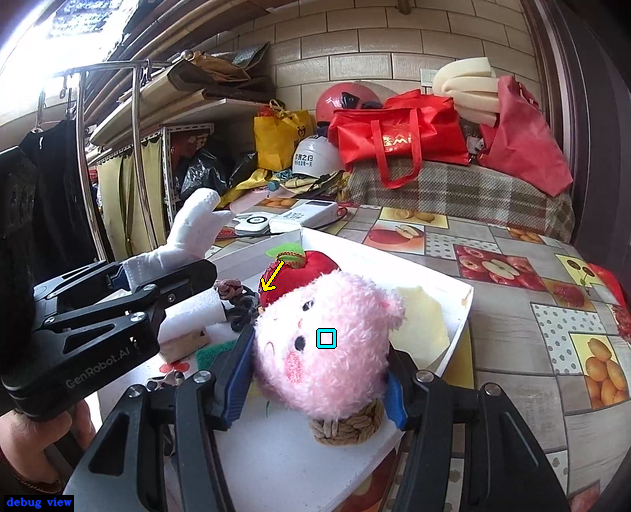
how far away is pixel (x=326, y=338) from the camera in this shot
7.9 cm.
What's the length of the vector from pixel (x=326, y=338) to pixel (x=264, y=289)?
10.3 cm.
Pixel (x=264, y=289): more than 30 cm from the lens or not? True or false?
False.
